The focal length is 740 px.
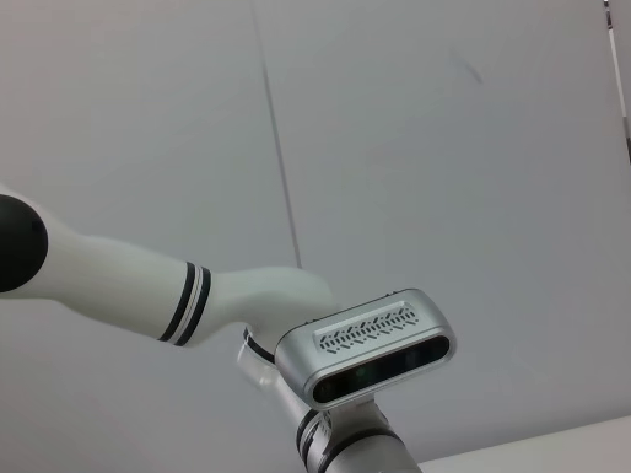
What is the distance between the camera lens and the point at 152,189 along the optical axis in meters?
0.796

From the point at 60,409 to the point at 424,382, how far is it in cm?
39.3

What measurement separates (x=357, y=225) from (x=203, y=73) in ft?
0.765

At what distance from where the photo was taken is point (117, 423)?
2.670 feet

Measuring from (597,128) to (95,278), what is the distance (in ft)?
2.010

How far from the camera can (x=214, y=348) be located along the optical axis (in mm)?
818

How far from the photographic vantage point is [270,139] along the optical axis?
80.2 cm

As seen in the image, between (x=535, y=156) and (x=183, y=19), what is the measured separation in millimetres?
412

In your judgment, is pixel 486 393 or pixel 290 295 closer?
pixel 290 295

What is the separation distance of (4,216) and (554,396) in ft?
2.140

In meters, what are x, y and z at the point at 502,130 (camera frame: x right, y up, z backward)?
(0.208, 0.118, -0.820)

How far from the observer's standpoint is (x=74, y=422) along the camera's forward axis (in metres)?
0.810

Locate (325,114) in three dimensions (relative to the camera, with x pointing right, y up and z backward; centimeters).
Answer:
(1.1, 13.2, -80.5)

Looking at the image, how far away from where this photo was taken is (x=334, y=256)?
817 mm

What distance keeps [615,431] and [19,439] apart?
0.640m

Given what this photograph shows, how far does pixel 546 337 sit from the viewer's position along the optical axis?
0.842m

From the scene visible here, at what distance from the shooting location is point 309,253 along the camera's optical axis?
0.815 m

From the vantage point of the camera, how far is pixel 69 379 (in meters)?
0.806

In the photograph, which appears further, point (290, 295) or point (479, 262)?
point (479, 262)

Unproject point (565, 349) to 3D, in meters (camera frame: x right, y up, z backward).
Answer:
(0.283, -0.128, -0.844)
